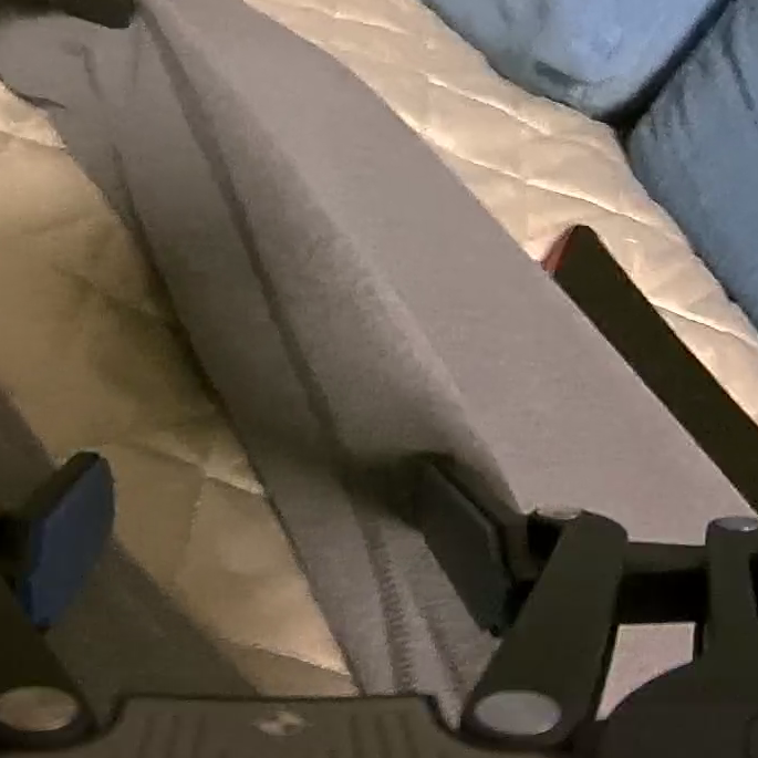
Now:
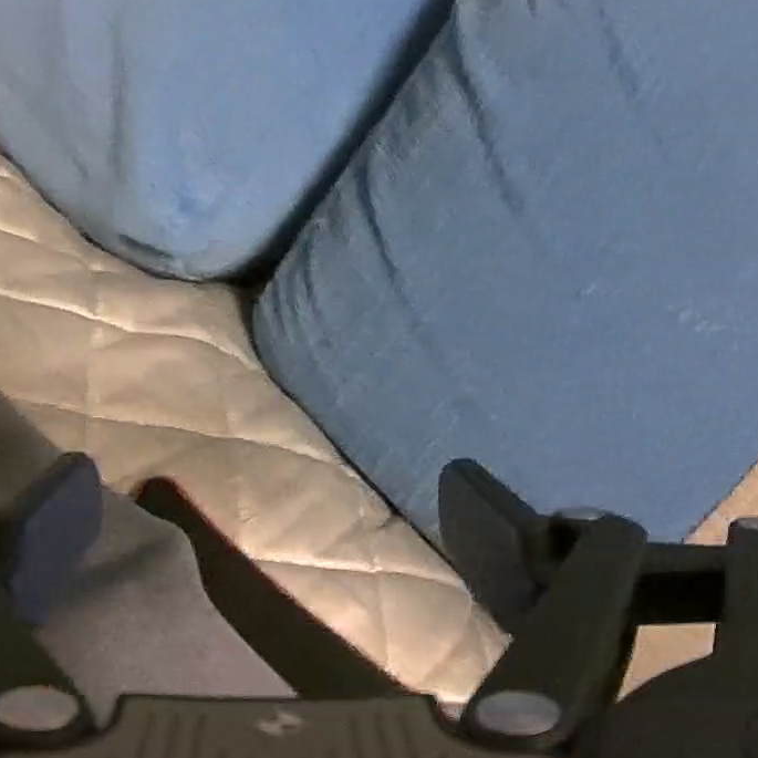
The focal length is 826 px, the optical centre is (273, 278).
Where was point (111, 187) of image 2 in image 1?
[534, 26]
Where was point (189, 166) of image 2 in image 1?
[602, 11]
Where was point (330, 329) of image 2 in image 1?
[702, 142]
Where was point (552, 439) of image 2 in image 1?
out of view
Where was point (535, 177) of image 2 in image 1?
out of view
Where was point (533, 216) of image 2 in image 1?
out of view
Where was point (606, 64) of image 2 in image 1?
out of view
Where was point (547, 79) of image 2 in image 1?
out of view
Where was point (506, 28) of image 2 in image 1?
out of view
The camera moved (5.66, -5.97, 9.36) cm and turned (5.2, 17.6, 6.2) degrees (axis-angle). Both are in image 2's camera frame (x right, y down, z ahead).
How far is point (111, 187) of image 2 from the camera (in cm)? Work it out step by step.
Match in image 1: (534, 26)
Lens distortion: too large to triangulate
Estimated depth ≈ 29.8 cm
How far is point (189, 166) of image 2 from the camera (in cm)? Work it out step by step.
Match in image 1: (602, 11)
Lens distortion: too large to triangulate
Estimated depth ≈ 28.9 cm
